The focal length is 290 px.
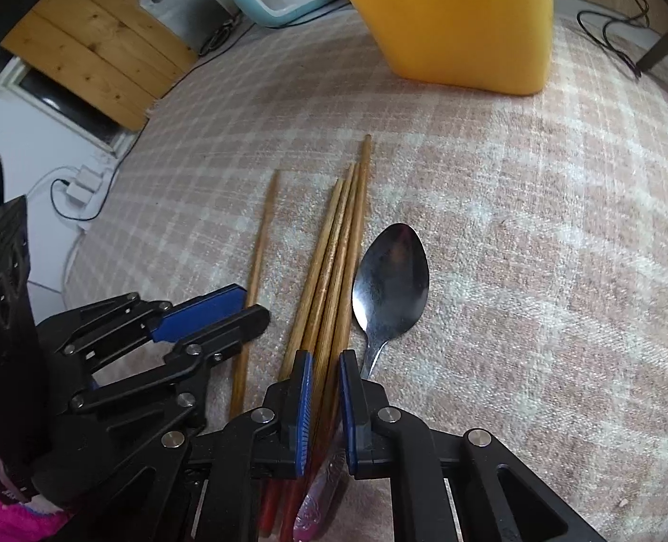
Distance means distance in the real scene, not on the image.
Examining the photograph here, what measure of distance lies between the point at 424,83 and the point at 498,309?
0.514ft

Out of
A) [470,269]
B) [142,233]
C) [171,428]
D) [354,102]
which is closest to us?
[171,428]

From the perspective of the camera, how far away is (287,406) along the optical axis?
81 millimetres

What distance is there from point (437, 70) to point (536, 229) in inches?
4.68

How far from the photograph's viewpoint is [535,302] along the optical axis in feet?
0.334

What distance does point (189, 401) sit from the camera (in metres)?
0.093

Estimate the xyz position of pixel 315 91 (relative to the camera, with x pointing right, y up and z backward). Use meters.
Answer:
(-0.015, 0.152, -0.214)

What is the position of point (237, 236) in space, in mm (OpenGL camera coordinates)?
(-67, 24, -195)

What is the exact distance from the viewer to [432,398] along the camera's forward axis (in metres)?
0.110

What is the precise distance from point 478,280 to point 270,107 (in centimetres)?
22.8

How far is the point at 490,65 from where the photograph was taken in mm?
121

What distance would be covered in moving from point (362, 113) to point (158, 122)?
0.438 m

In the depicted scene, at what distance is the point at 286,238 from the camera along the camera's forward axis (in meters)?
0.174

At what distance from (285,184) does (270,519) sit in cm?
20.5

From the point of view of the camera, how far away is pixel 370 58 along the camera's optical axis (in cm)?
20.0

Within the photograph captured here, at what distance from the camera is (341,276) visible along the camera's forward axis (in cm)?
14.4

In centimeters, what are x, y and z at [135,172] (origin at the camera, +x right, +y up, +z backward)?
(-32.0, 16.5, -37.6)

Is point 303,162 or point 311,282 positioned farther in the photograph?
point 303,162

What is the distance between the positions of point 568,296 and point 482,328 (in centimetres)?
4.3

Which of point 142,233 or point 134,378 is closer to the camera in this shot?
point 134,378

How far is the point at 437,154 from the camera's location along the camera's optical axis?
0.145 metres

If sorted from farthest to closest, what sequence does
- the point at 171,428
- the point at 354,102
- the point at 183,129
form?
the point at 183,129 > the point at 354,102 > the point at 171,428
